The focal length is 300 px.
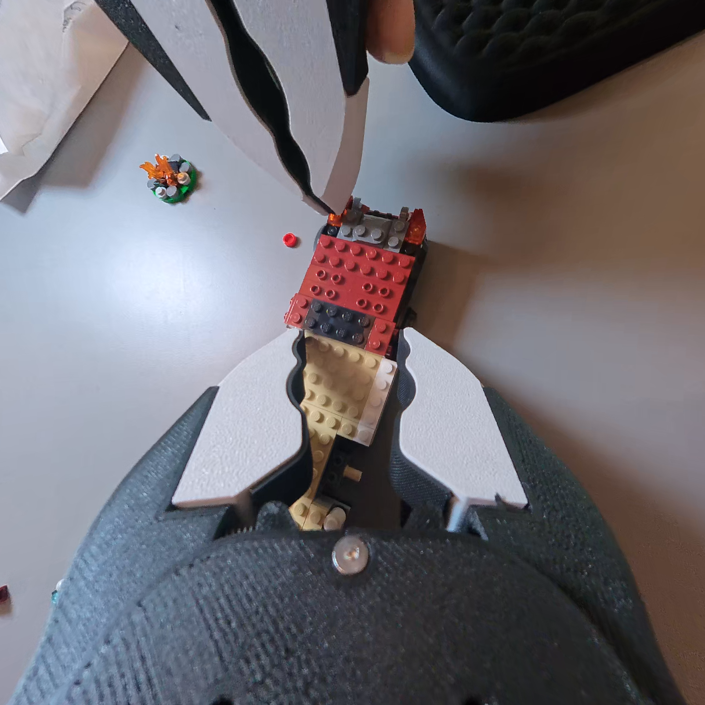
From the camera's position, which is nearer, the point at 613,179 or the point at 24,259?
the point at 613,179

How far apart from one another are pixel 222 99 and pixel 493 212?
0.14 m

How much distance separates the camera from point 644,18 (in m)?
0.14

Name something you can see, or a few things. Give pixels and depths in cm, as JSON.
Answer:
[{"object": "loose red round stud", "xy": [290, 239], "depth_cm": 18.1}, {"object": "smooth grey desk", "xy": [114, 305], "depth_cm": 19.7}, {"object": "brick-built vehicle", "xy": [354, 278], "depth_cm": 14.1}, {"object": "black padded case", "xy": [553, 57], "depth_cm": 14.8}]

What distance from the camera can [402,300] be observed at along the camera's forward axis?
138mm

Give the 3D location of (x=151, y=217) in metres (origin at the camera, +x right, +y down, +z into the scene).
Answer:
(-0.138, -0.093, 0.204)

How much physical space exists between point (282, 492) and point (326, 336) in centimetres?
7.9

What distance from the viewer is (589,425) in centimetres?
13.4

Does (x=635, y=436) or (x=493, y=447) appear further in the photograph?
(x=635, y=436)

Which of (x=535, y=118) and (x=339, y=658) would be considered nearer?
(x=339, y=658)

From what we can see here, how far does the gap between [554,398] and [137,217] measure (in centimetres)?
27.9

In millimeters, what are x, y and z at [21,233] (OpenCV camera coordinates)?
(-252, -90, 225)

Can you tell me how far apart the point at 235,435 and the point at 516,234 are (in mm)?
164

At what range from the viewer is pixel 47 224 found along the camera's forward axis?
0.22 m

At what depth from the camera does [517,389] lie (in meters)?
0.14

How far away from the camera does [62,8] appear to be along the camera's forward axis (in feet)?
0.69

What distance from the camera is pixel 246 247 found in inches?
7.30

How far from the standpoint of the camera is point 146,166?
0.19 m
